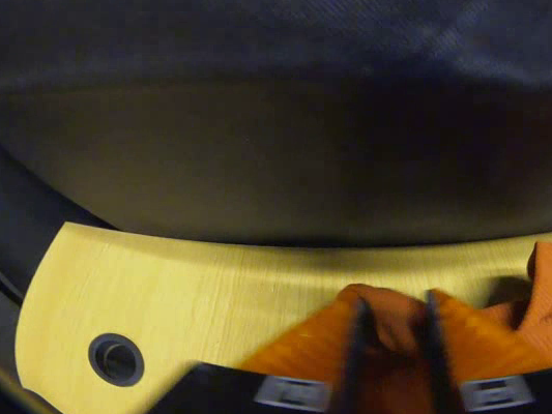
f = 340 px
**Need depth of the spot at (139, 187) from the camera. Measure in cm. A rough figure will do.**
I'd say 21 cm.

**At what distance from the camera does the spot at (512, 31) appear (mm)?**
Looks like 70 mm.

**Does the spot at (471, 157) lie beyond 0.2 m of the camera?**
No

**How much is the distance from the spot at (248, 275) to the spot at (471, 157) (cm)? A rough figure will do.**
Approximately 18 cm.

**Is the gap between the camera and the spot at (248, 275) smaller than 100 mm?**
No

